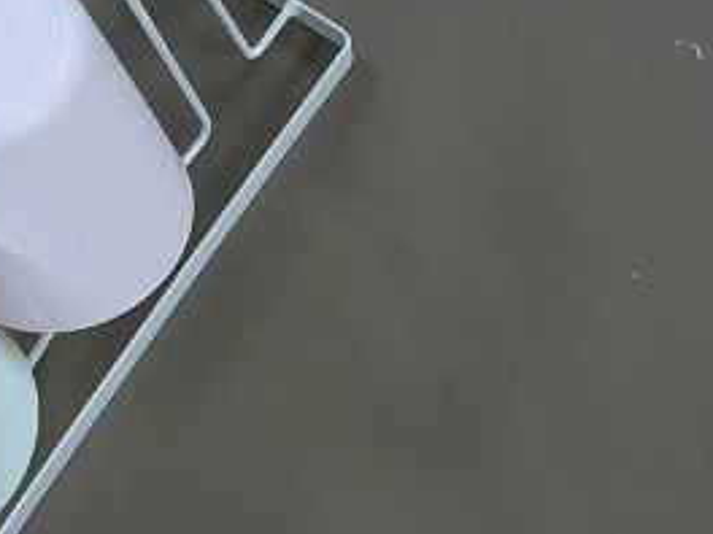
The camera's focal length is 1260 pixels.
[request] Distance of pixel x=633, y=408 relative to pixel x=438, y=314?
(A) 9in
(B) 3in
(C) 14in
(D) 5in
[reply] (B)
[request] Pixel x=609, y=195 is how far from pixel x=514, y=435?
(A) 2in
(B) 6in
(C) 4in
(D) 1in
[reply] (C)
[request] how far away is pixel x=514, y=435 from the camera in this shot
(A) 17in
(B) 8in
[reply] (A)
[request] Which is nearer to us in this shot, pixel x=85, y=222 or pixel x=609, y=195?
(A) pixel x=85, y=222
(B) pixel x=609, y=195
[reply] (A)
